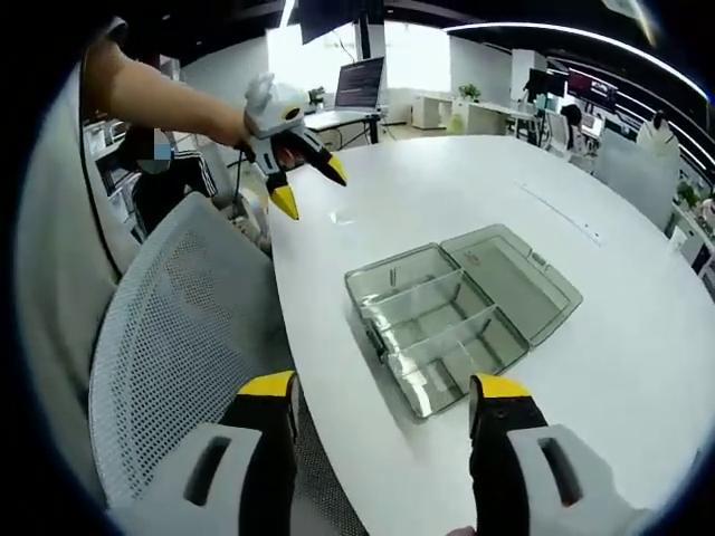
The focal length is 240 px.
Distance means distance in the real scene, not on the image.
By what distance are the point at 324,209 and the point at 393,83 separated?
483.4 cm

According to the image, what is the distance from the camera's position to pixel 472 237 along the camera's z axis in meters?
0.290

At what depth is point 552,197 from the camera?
1.502ft

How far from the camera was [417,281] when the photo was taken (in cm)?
29.1

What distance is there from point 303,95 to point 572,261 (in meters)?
0.479

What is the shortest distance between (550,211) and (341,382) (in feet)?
1.723

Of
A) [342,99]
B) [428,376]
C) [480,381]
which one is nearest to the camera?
[480,381]

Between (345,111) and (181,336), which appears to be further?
(345,111)

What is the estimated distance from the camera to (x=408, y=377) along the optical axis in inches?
8.15

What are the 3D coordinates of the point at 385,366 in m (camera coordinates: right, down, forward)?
(0.011, 0.092, 0.217)

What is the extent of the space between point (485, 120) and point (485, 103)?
2.348ft

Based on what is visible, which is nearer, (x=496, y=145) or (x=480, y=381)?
(x=480, y=381)

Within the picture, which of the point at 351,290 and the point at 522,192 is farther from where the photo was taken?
the point at 522,192

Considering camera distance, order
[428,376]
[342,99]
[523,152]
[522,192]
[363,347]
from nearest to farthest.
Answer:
[428,376] < [363,347] < [522,192] < [523,152] < [342,99]

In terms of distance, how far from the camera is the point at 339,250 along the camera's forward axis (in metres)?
0.349

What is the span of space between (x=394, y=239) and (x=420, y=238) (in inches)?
1.57

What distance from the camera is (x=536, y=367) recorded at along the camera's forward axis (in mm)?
193

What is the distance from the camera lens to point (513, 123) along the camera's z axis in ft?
9.956

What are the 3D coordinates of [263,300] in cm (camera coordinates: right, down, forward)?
(-15.1, 3.9, 29.3)

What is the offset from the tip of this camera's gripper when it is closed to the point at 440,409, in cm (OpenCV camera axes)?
(4.8, 6.9, 5.4)

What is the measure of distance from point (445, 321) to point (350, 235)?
0.676ft

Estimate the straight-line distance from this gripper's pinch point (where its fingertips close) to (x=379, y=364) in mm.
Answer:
99

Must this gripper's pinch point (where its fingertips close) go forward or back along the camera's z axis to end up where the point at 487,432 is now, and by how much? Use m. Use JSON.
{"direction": "back", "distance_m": 0.068}

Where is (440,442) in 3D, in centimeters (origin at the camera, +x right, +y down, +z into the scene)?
(5.7, 14.8, 15.9)

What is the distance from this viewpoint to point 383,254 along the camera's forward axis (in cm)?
33.7

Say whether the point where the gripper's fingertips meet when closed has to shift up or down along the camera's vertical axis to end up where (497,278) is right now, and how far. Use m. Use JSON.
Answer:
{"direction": "up", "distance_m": 0.048}

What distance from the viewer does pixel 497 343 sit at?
20.6 cm
